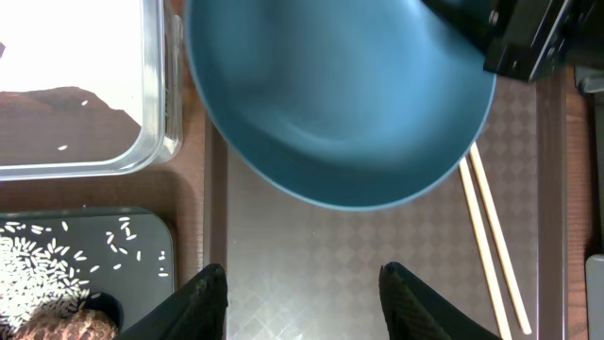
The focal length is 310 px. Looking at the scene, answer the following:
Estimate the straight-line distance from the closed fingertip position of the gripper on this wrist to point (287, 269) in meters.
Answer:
0.146

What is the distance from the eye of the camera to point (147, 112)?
12.9cm

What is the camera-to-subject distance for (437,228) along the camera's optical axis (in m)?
0.256

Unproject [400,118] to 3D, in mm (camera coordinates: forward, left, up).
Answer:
(236, -74, 40)

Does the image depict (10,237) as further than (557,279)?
No

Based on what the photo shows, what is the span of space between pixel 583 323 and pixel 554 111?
19.8 cm

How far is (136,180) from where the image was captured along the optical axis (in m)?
0.220

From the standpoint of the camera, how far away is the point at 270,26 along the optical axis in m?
0.231

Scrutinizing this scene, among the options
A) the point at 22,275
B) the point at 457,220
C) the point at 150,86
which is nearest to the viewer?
the point at 150,86

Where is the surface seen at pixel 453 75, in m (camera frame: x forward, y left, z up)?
(0.224, -0.109, 0.070)

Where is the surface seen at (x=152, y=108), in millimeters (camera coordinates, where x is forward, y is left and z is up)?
(130, 65, 27)

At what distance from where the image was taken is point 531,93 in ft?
0.901

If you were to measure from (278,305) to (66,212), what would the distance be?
0.165m

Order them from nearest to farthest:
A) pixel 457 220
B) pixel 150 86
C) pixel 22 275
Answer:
pixel 150 86 → pixel 22 275 → pixel 457 220

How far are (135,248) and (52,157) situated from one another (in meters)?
0.085

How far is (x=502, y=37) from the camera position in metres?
0.169

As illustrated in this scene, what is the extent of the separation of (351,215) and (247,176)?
0.087 m

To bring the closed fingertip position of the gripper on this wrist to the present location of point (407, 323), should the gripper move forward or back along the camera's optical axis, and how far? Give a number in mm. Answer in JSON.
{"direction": "back", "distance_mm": 21}

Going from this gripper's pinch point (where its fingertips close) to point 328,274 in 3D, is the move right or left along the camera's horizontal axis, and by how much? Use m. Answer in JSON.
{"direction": "right", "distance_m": 0.020}

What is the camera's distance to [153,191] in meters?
0.222

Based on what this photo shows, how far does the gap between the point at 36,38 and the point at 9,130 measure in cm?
6.5

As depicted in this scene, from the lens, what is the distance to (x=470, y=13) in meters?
0.200

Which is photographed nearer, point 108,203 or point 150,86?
point 150,86

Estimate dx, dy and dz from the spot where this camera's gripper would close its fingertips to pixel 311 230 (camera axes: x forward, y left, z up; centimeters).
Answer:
(14.3, -0.7, -1.3)

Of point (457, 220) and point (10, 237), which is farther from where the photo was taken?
point (457, 220)

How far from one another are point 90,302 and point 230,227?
4.23 inches

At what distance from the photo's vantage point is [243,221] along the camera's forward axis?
0.230 meters
